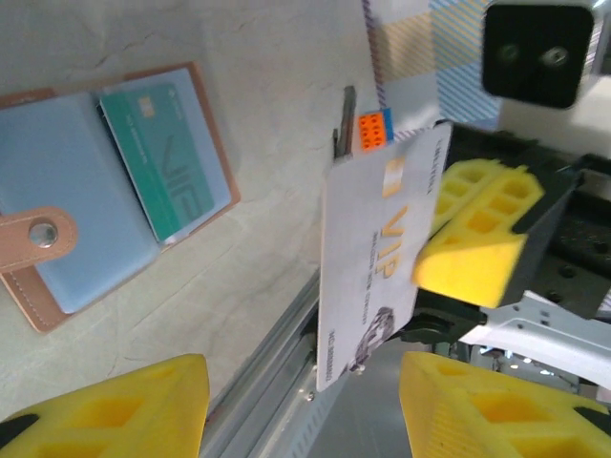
**Which way should I slide the picture under the crop box to centre the teal credit card at <145, 118>, left or right?**
right

**Quick one: tapping the teal credit card at <145, 118> to move it nearer the pale VIP card at <380, 195>. left or right side, as seen in the image?**
left

**If the rule is 'grab the teal credit card at <145, 118> unless it is farther from the camera than the pale VIP card at <380, 195>', should the teal credit card at <145, 118> be grabbed?**
no

**If this photo were flipped upside down, would the teal credit card at <145, 118> appear above the pale VIP card at <380, 195>?**
no

